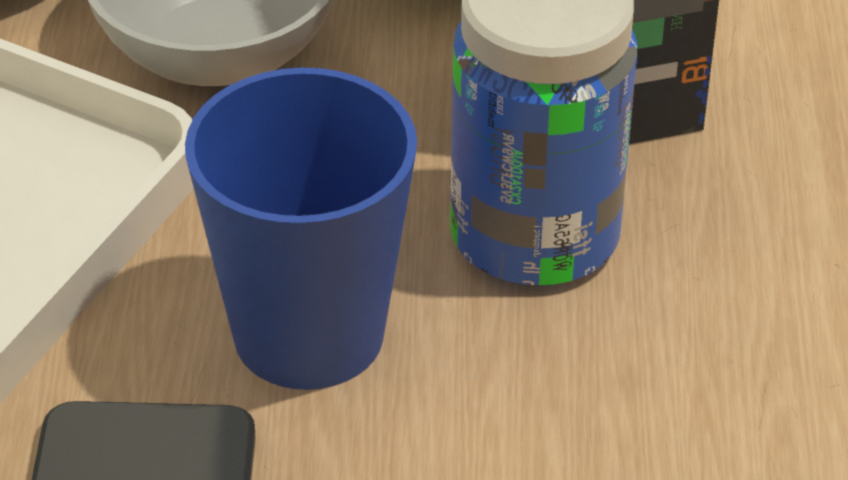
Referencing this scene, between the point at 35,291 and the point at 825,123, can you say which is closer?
the point at 35,291

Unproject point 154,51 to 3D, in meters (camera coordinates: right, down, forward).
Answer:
(-0.099, -0.069, 0.847)

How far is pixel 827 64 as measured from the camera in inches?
35.32

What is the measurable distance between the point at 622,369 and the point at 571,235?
0.05 m

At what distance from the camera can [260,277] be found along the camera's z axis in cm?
73.0

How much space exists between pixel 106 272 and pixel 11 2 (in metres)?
0.17

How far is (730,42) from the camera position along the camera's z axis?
0.91 m

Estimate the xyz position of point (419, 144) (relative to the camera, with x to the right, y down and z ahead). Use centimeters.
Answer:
(-0.2, -3.6, 86.2)

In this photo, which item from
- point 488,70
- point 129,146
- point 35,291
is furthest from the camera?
point 129,146

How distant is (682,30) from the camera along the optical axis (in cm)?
83.0

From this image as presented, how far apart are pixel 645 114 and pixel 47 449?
25.8 centimetres

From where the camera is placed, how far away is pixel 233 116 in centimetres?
75.3

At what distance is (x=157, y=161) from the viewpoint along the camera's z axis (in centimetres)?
85.0

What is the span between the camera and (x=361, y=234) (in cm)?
71.8

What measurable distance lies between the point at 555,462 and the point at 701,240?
0.12 meters

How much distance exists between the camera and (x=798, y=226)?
2.729 ft

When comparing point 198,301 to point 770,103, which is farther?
point 770,103
